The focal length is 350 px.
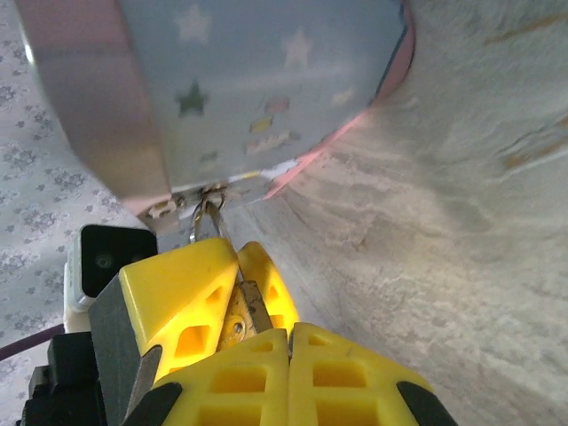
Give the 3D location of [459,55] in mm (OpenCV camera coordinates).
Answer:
(34, -31, 68)

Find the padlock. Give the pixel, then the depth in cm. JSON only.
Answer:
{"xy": [237, 327], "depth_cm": 11.4}

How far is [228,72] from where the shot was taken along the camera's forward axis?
6.9cm

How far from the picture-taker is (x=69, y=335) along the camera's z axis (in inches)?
5.77

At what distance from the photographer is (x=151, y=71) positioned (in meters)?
0.063

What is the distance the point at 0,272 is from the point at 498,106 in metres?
0.773

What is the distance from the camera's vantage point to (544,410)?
0.073 metres

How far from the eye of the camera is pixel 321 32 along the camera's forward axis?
0.072 metres

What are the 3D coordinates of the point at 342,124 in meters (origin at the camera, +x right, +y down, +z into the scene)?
(0.018, -0.027, 0.107)

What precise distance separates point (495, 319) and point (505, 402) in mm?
23

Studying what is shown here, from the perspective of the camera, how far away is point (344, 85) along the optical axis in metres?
0.084

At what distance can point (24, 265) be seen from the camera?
2.010 feet

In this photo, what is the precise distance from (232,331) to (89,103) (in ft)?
0.266

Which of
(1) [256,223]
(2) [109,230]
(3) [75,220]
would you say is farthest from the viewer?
(3) [75,220]

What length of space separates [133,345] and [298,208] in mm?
105

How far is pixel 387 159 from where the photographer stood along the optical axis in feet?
0.326

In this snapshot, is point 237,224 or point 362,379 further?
point 237,224

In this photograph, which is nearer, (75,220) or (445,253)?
(445,253)
